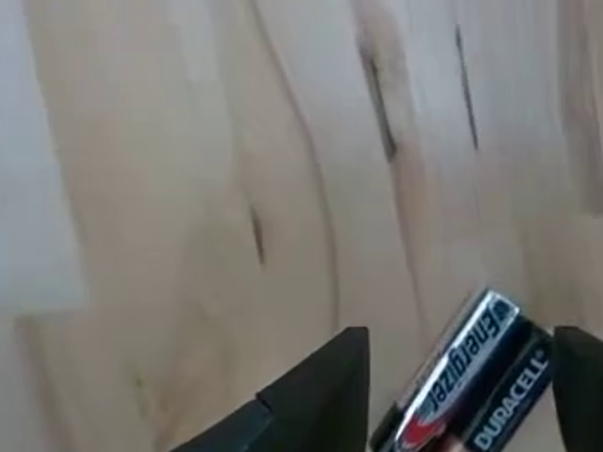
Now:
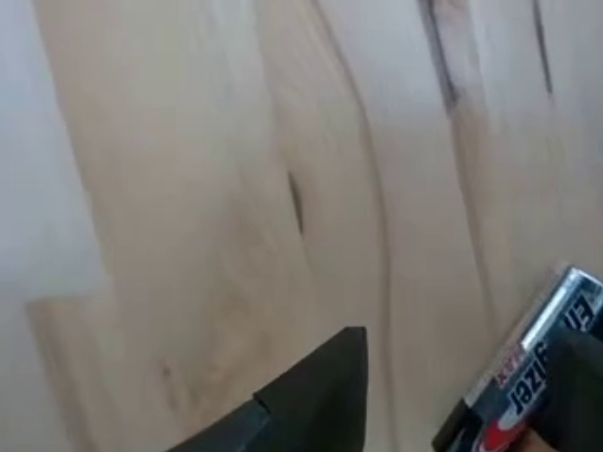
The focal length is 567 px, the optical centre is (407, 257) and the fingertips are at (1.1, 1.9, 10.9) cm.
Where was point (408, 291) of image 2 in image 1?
[353, 310]
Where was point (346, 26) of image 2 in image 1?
[303, 88]
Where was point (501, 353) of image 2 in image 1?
[428, 363]
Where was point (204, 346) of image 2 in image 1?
[173, 359]
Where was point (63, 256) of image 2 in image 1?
[49, 277]
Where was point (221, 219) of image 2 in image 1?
[190, 245]
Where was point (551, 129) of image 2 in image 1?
[478, 180]
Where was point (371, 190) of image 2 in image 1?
[322, 224]
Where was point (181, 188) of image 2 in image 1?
[156, 218]
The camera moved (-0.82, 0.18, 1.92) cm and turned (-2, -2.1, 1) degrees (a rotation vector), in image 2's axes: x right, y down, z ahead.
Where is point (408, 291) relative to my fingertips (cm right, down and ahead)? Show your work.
In image 1: (353, 310)
Lens distortion: small
Without the rotation = (353, 310) rotated by (2, 2.1, -1) degrees = (375, 291)
Shift in x = 375 − 408 = -33 px
Pixels from centre = 375 − 407 = -32 px
Depth = (focal length × move right − pixels from centre × move ahead) / shift = (567 × (-0.82) − (-32) × 1.92) / (-33) = (-464.94 − (-61.44)) / (-33) = -403.5 / (-33) = 12.2 cm
Right of the camera = (x − centre x) × depth / focal length = (408 − 407) × 12.2 / 567 = 0.0 cm
Down from the camera = (y − centre y) × depth / focal length = (291 − 257) × 12.2 / 567 = 0.7 cm
Offset = (right, down, depth) − fingertips = (0.0, 0.7, 12.2) − (1.1, 1.9, 10.9) = (-1.1, -1.2, 1.3) cm
Between the fingers? no
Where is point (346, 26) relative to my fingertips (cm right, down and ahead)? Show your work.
In image 1: (303, 88)
Lens distortion: small
Without the rotation = (303, 88) rotated by (2, 2.1, -1) degrees = (320, 69)
Shift in y = 69 − 26 = 43 px
Pixels from centre = 69 − 257 = -188 px
Depth = (focal length × move down − pixels from centre × move ahead) / shift = (567 × 0.18 − (-188) × 1.92) / 43 = (102.06 − (-360.96)) / 43 = 463.02 / 43 = 10.8 cm
Right of the camera = (x − centre x) × depth / focal length = (346 − 407) × 10.8 / 567 = -1.2 cm
Down from the camera = (y − centre y) × depth / focal length = (26 − 257) × 10.8 / 567 = -4.4 cm
Offset = (right, down, depth) − fingertips = (-1.2, -4.4, 10.8) − (1.1, 1.9, 10.9) = (-2.3, -6.3, -0.1) cm
Between the fingers? no
